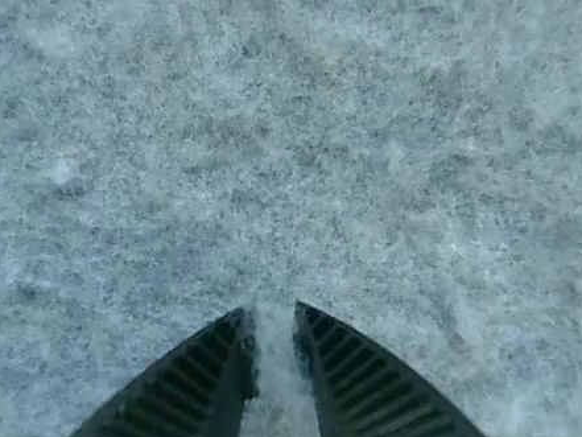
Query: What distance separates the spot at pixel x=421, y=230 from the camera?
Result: About 13.0 cm from the camera.
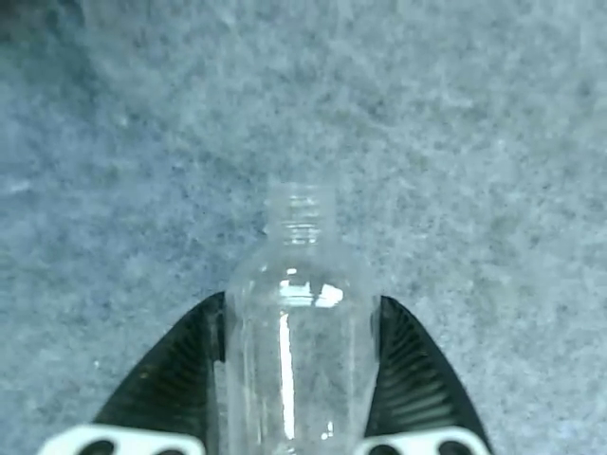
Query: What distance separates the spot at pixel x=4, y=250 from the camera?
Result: About 12.2 cm from the camera.
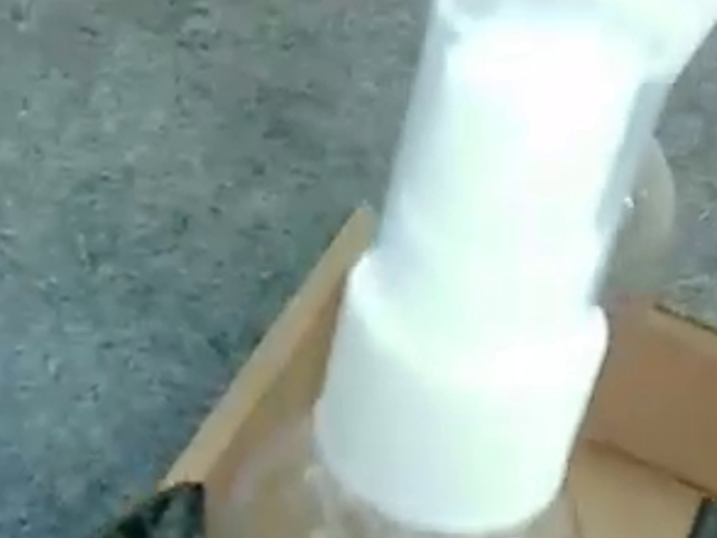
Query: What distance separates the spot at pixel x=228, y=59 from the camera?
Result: About 29.2 cm from the camera.
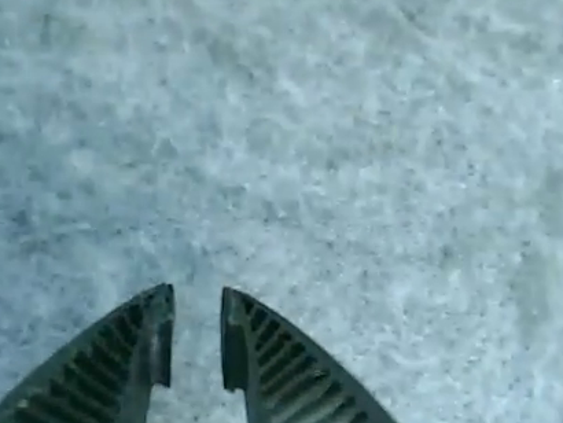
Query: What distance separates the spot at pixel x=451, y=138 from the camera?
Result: About 14.5 cm from the camera.
